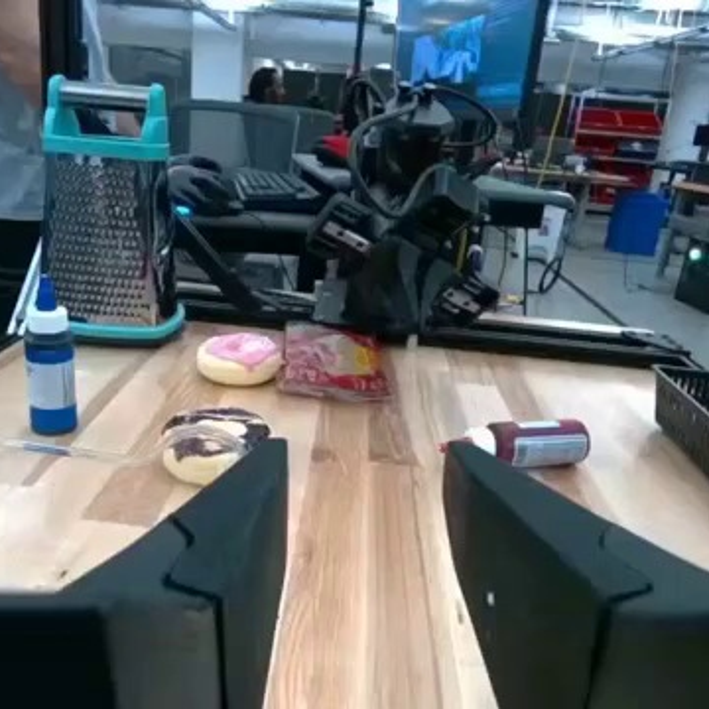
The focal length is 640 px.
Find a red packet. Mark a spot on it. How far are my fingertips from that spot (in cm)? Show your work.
Where the fingertips would meet: at (370, 467), depth: about 10.9 cm
Red packet: at (331, 371), depth: about 61.6 cm
Ahead = object depth - fingertip depth = 61.6 - 10.9 = 50.7 cm
Right of the fingertips: about 1.2 cm
Down from the fingertips: about -0.6 cm
Straight-line distance = sqrt(ahead^2 + right^2 + down^2) = sqrt(50.7^2 + 1.2^2 + (-0.6)^2) = 50.7 cm
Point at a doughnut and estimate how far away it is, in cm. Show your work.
Position in the image: (239, 357)
Edge pixels: (197, 359), (282, 359)
Apparent span = 282 - 197 = 85 px
Physical span: about 7.9 cm
Depth = focal length * physical span / apparent span = 640 * 7.9 / 85 = 59.5 cm
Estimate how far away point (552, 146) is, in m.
5.095
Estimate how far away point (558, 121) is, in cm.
488.3
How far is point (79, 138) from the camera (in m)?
0.603
